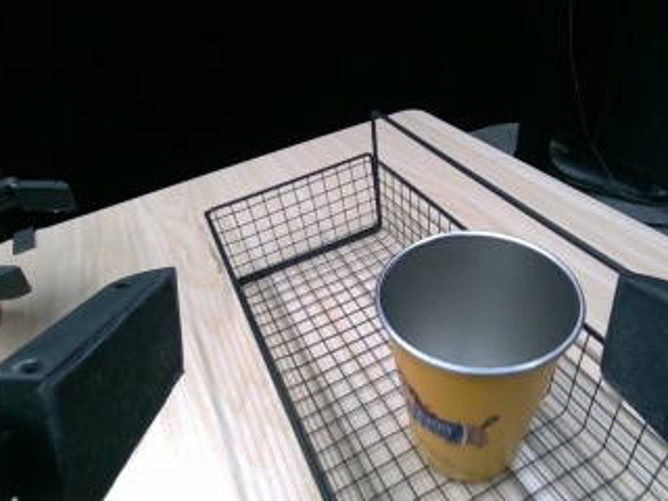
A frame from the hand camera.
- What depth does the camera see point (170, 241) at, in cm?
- About 45.7cm from the camera.
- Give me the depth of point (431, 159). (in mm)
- It's about 512mm away.
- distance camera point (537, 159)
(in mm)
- 1469mm, roughly.
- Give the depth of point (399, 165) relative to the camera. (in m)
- It's roughly 0.511m from the lens.
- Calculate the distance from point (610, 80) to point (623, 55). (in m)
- My estimate is 0.078m.
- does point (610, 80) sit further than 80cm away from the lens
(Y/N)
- Y
